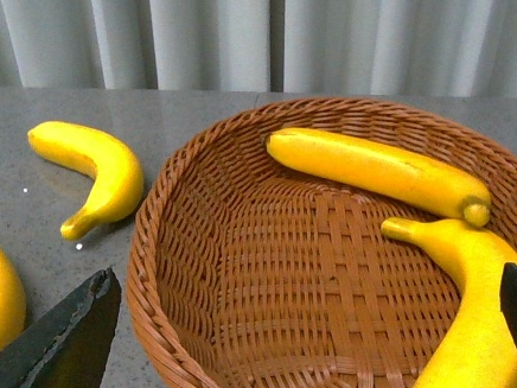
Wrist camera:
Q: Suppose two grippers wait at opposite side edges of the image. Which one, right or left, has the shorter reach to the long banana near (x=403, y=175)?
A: right
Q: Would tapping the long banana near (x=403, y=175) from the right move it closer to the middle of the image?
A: yes
